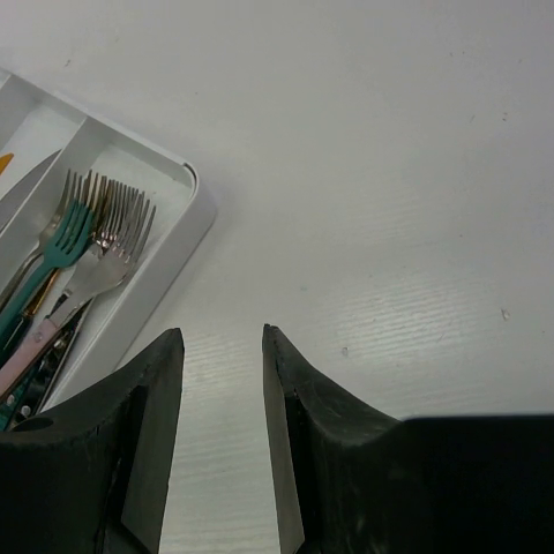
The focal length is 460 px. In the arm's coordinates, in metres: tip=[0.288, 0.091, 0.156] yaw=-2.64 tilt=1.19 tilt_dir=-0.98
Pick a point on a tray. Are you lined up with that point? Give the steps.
Tray: at (10, 115)
Spot straight below the gripper: (279, 378)
Gap right in the image ≈ -0.193 m
Gap up in the image ≈ 0.198 m
Image right, in the arm's axes = (cos(yaw), sin(yaw)) = (cos(-2.64), sin(-2.64)) = (-0.877, -0.481)
Image up, in the arm's axes = (-sin(yaw), cos(yaw)) = (0.481, -0.877)
Move = gap right × image right + gap up × image up = -0.193 × (-0.877, -0.481) + 0.198 × (0.481, -0.877) = (0.264, -0.081) m
New position = tip + move = (0.288, 0.091) + (0.264, -0.081) = (0.552, 0.010) m
Distance to move = √(0.264² + (-0.081)²) = 0.276 m
Lined up (within 0.02 m)? 0.276 ≥ 0.02, so no
